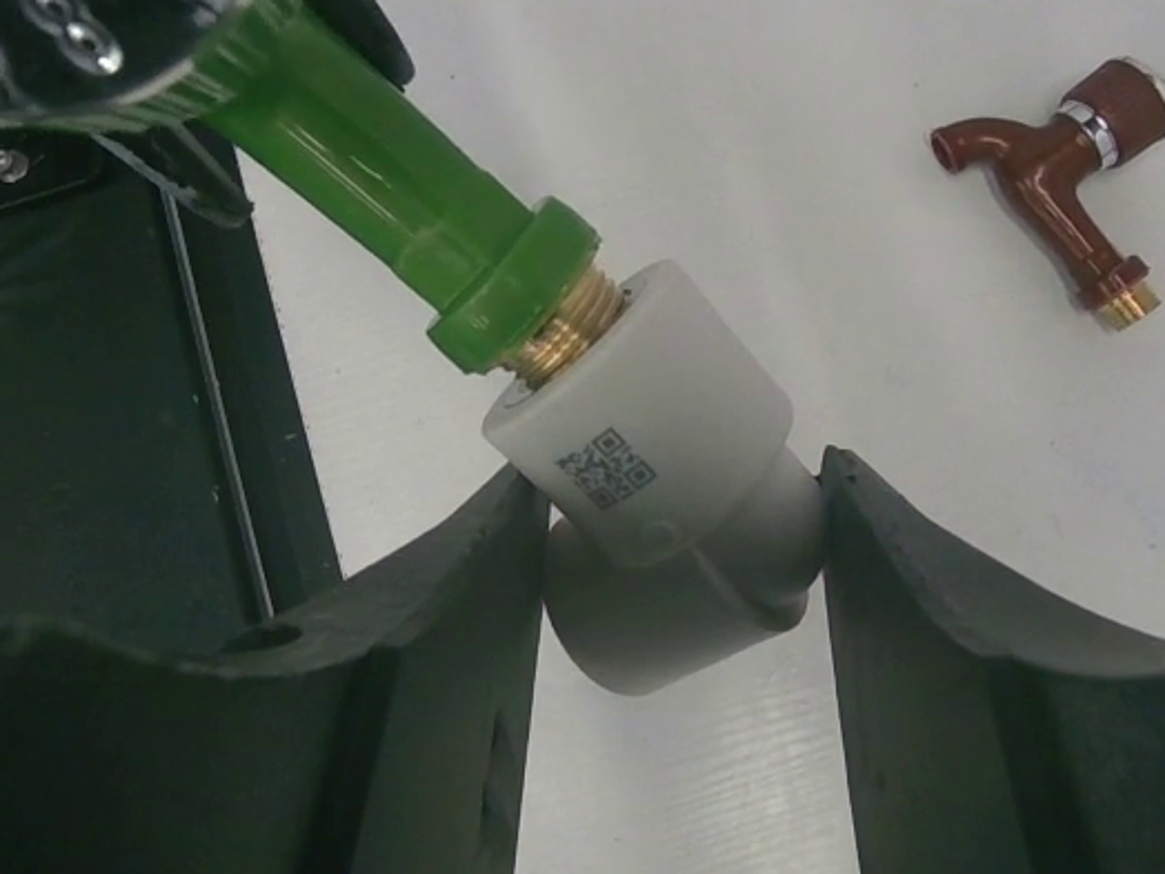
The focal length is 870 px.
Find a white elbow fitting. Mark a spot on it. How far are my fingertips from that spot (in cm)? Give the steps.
Where the fingertips would meet: pixel (688, 474), depth ~ 14.9 cm
White elbow fitting: pixel (685, 543), depth ~ 11.9 cm
Forward = object depth - fingertip depth = 11.9 - 14.9 = -3.0 cm
Right of the fingertips ~ 0.0 cm
Down from the fingertips ~ 0.6 cm
Distance = sqrt(forward**2 + right**2 + down**2) = sqrt((-3.0)**2 + 0.0**2 + 0.6**2) = 3.1 cm
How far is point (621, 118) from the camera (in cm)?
36.4
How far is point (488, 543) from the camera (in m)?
0.103
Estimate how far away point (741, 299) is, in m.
0.349
